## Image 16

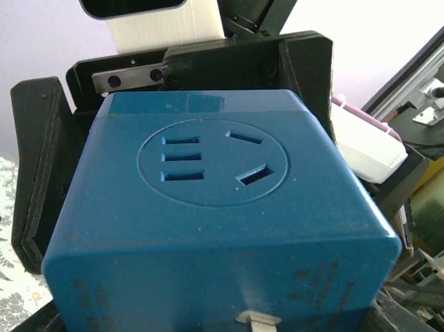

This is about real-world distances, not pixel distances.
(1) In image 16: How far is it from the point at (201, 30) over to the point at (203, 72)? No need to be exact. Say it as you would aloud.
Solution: two centimetres
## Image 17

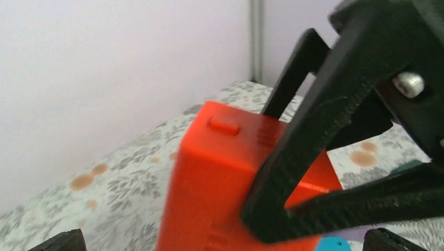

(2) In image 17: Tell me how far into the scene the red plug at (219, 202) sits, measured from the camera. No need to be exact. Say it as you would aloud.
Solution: ten centimetres
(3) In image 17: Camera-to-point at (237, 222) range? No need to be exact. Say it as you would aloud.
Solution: ten centimetres
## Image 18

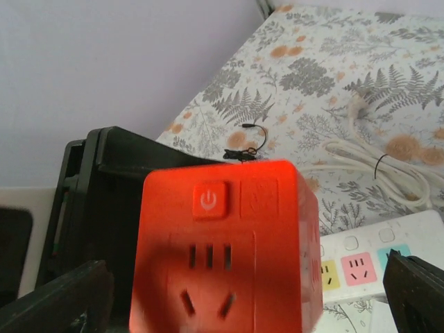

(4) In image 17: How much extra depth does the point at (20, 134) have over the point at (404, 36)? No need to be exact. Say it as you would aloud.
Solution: thirty-nine centimetres
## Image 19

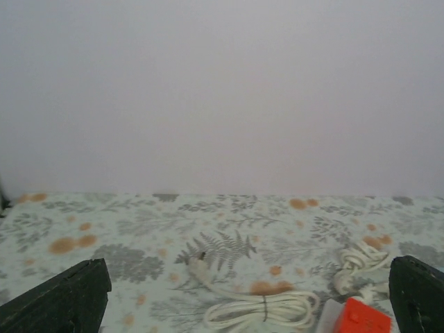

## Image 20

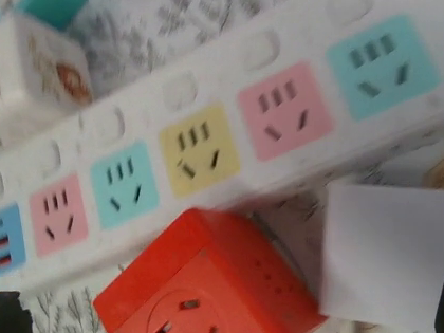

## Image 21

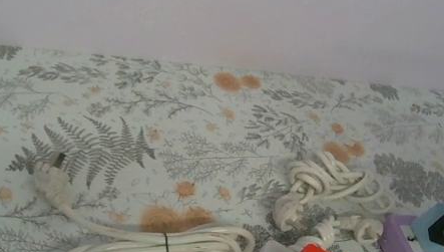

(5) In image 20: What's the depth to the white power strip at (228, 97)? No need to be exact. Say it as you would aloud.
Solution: twenty centimetres
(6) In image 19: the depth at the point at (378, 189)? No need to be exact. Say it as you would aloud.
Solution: seventy-five centimetres
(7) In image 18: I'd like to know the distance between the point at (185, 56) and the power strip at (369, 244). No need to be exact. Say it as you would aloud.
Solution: fifty-nine centimetres
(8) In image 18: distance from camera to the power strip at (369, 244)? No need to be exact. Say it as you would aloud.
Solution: thirty-four centimetres
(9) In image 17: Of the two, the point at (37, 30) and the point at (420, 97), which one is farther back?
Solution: the point at (37, 30)
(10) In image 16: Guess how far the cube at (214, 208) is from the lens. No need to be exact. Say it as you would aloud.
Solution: six centimetres
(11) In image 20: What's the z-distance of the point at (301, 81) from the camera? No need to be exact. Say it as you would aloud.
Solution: nineteen centimetres
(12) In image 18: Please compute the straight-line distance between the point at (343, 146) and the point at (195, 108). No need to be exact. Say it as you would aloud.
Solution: thirty-eight centimetres
